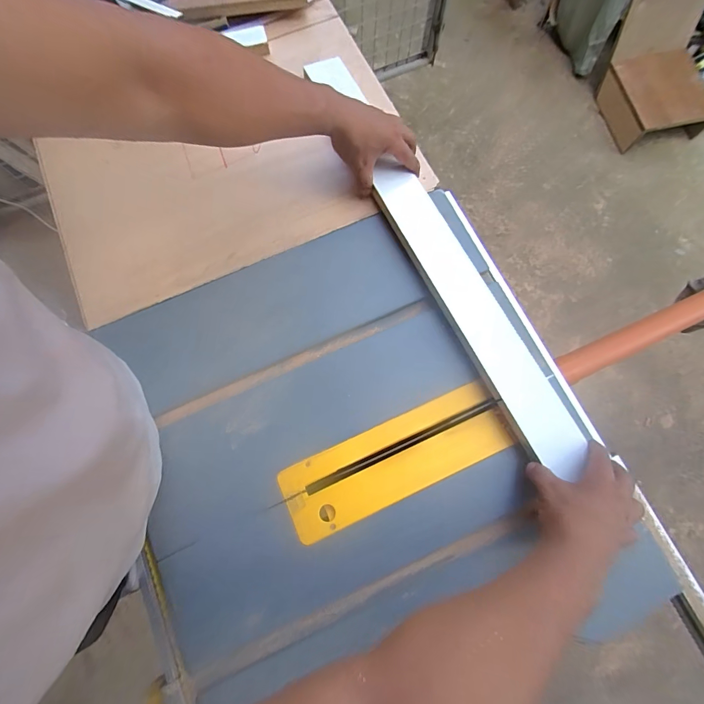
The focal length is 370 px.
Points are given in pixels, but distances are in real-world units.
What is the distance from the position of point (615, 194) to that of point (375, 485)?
173.5 centimetres

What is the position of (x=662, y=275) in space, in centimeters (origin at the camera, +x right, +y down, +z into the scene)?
(123.8, -30.3, 147.0)

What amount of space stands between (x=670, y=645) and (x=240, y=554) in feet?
5.099

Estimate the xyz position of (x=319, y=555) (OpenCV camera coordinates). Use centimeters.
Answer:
(-3.9, 24.7, 44.8)

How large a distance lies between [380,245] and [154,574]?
0.530 m

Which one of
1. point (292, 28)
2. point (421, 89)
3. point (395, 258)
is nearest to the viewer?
point (395, 258)

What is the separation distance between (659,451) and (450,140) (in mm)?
1528

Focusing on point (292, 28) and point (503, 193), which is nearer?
point (292, 28)

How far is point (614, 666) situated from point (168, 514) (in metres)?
1.563

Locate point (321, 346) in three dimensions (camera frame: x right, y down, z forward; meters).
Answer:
(-0.043, -0.008, 0.526)

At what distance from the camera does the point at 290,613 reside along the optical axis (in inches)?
16.87

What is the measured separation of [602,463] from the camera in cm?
41.5

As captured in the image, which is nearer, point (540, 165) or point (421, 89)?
point (540, 165)

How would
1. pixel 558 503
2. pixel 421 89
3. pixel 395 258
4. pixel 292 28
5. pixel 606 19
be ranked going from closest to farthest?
pixel 558 503
pixel 395 258
pixel 292 28
pixel 606 19
pixel 421 89

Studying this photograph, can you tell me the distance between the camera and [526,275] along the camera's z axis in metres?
1.486

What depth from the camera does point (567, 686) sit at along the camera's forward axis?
1220 millimetres

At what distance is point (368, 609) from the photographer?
17.23 inches

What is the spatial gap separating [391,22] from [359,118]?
136.6cm

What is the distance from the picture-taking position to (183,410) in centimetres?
50.5

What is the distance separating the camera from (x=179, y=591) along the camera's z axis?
44.6 cm

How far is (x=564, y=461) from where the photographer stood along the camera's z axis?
1.418 feet

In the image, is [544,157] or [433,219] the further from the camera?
[544,157]

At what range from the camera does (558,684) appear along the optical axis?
1.216 metres
